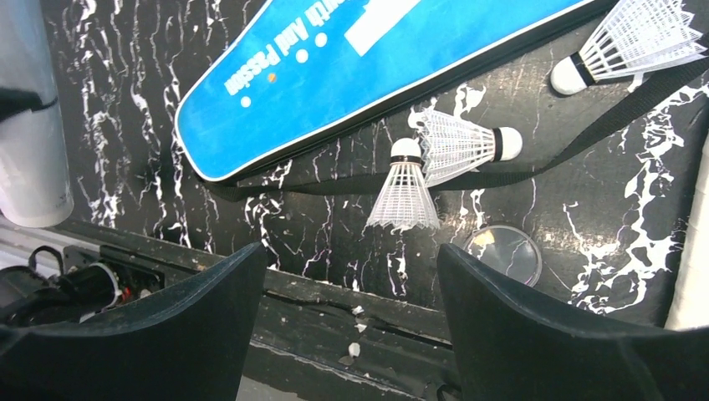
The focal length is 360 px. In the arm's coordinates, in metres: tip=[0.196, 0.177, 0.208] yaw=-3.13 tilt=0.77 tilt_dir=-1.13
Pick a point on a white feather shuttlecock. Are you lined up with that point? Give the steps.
White feather shuttlecock: pixel (405, 209)
Where the gripper would land if it went straight down: (428, 196)
Gap right in the image: about -0.015 m
Gap up in the image: about -0.008 m
Image right, in the arm's axes = (cos(yaw), sin(yaw)) = (cos(-3.13), sin(-3.13)) = (-1.000, -0.012)
Image up, in the arm's axes = (-sin(yaw), cos(yaw)) = (0.012, -1.000)
Move = gap right * image right + gap up * image up = -0.015 * (-1.000, -0.012) + (-0.008) * (0.012, -1.000) = (0.015, 0.008) m
New position = tip + move = (0.196, 0.177) + (0.015, 0.008) = (0.211, 0.185) m
Length of the move = sqrt(0.015^2 + 0.008^2) = 0.017 m
Lined up (within 0.02 m)? 0.017 < 0.02, so yes
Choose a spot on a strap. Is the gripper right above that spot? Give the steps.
Strap: pixel (668, 79)
Where the gripper would land if it went straight down: (428, 196)
Gap right in the image: about 0.161 m
Gap up in the image: about 0.089 m
Image right, in the arm's axes = (cos(yaw), sin(yaw)) = (cos(-3.13), sin(-3.13)) = (-1.000, -0.012)
Image up, in the arm's axes = (-sin(yaw), cos(yaw)) = (0.012, -1.000)
Move = gap right * image right + gap up * image up = 0.161 * (-1.000, -0.012) + 0.089 * (0.012, -1.000) = (-0.160, -0.091) m
New position = tip + move = (0.196, 0.177) + (-0.160, -0.091) = (0.036, 0.086) m
Length of the move = sqrt((-0.160)^2 + (-0.091)^2) = 0.184 m
Lined up (within 0.02 m)? 0.184 >= 0.02, so no
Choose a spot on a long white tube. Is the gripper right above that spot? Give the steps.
Long white tube: pixel (687, 317)
Where the gripper would land if it went straight down: (428, 196)
Gap right in the image: about 0.186 m
Gap up in the image: about -0.078 m
Image right, in the arm's axes = (cos(yaw), sin(yaw)) = (cos(-3.13), sin(-3.13)) = (-1.000, -0.012)
Image up, in the arm's axes = (-sin(yaw), cos(yaw)) = (0.012, -1.000)
Move = gap right * image right + gap up * image up = 0.186 * (-1.000, -0.012) + (-0.078) * (0.012, -1.000) = (-0.187, 0.076) m
New position = tip + move = (0.196, 0.177) + (-0.187, 0.076) = (0.009, 0.253) m
Length of the move = sqrt((-0.187)^2 + 0.076^2) = 0.202 m
Lined up (within 0.02 m)? 0.202 >= 0.02, so no
